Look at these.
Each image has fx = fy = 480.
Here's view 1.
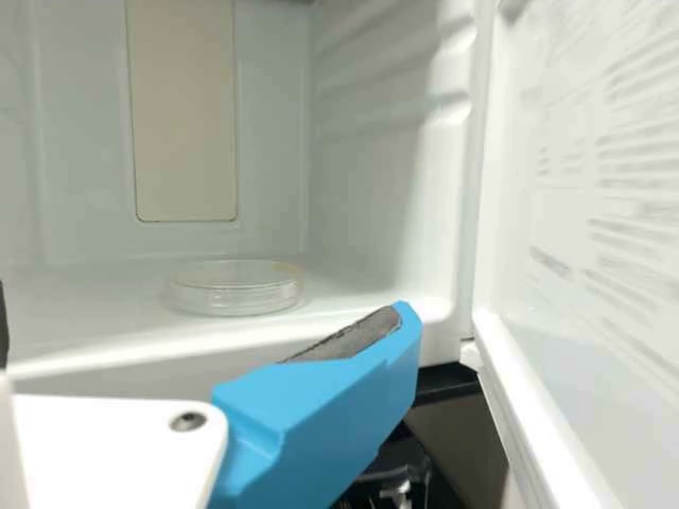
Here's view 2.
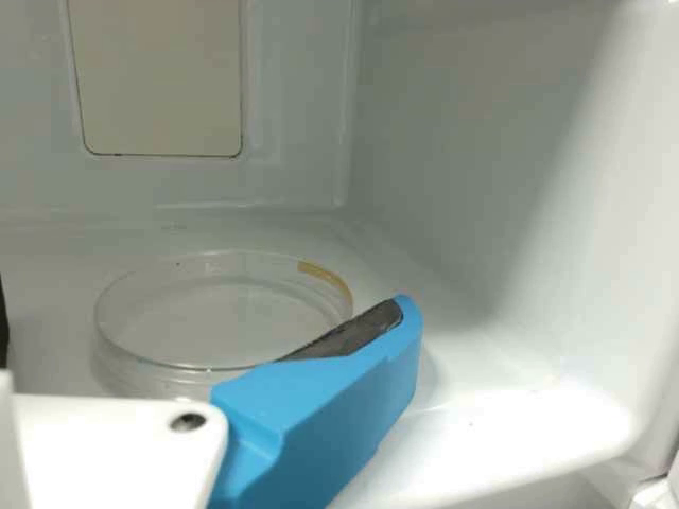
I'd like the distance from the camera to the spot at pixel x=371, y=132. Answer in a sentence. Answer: Along the camera's viewing axis, the spot at pixel x=371, y=132 is 13.1 inches out.
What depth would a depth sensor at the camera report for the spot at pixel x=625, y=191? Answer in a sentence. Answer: The spot at pixel x=625, y=191 lies at roughly 6.0 inches from the camera.
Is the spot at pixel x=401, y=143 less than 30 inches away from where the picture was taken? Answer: yes
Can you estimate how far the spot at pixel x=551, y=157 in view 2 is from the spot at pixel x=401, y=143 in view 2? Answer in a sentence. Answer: As the crow flies, the spot at pixel x=401, y=143 in view 2 to the spot at pixel x=551, y=157 in view 2 is 5.0 inches.
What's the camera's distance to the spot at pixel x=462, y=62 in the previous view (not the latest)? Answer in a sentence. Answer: In camera coordinates, the spot at pixel x=462, y=62 in the previous view (not the latest) has a depth of 11.9 inches.
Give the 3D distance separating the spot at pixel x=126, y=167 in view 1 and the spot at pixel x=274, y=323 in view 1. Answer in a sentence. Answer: Measured point to point, the spot at pixel x=126, y=167 in view 1 and the spot at pixel x=274, y=323 in view 1 are 11.0 inches apart.
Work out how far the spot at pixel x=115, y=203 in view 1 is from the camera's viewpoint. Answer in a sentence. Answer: The picture puts the spot at pixel x=115, y=203 in view 1 at a depth of 18.7 inches.
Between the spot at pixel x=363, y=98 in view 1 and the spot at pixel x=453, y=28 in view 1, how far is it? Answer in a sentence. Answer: Measured in 3D, the distance from the spot at pixel x=453, y=28 in view 1 to the spot at pixel x=363, y=98 in view 1 is 5.0 inches.
